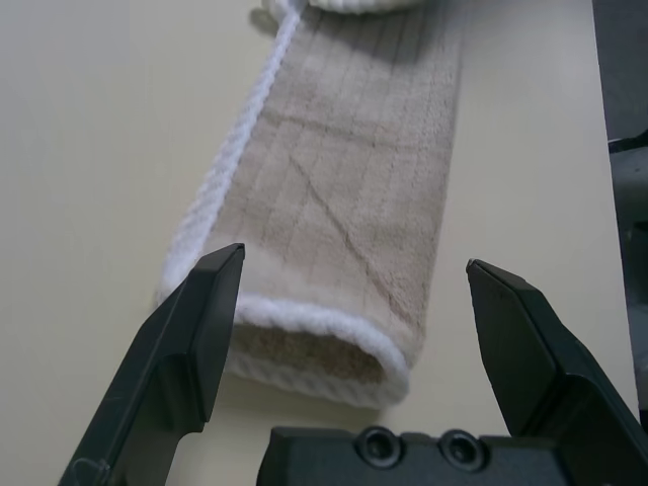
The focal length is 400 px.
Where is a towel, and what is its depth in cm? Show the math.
Pixel: (327, 179)
Endpoints: (208, 173), (443, 208)
Size in pixels = √((443 − 208)² + (208 − 173)²) = 238 px
Actual size ≈ 12.2 cm
Depth = focal length × actual size / size in pixels = 400 × 12.2 / 238 = 20.5 cm
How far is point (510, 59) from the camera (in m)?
0.263
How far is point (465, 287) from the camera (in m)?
0.194
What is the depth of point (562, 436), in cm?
8.2
